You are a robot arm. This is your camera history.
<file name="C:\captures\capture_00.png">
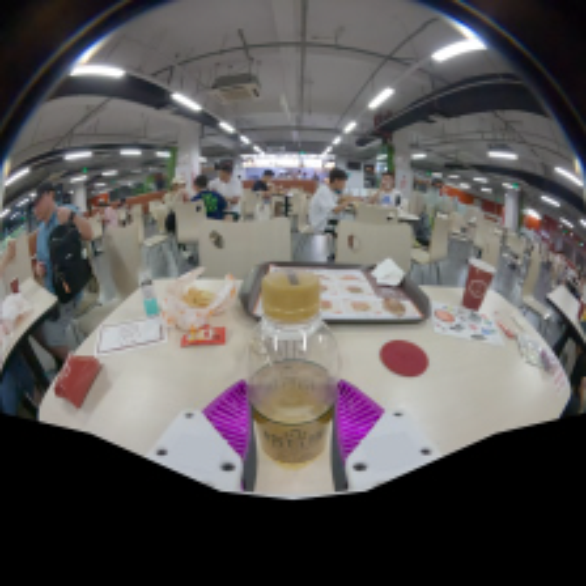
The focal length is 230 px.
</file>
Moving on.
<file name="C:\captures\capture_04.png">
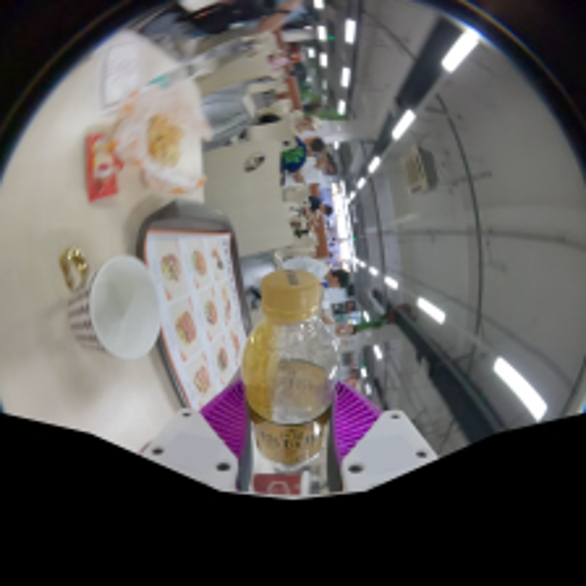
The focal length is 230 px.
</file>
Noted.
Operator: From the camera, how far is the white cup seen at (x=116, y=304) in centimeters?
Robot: 13.6 centimeters.
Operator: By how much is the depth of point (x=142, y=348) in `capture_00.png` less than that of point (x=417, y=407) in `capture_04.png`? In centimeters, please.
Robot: 475.6 centimeters.
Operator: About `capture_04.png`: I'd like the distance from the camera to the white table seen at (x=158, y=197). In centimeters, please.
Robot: 25.3 centimeters.
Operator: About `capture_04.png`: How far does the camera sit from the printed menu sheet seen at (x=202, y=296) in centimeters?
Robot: 35.3 centimeters.
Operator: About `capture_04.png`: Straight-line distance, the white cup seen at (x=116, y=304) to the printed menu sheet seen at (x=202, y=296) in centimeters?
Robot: 21.8 centimeters.
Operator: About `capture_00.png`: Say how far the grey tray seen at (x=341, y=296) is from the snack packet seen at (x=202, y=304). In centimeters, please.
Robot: 30.6 centimeters.
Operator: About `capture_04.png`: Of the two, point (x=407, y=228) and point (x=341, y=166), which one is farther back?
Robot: Point (x=341, y=166).
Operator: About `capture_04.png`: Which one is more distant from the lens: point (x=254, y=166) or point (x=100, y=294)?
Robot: Point (x=254, y=166).
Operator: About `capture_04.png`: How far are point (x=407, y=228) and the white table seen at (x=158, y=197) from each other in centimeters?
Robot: 612.3 centimeters.
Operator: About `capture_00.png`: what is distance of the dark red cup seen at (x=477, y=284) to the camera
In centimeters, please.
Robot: 45.2 centimeters.
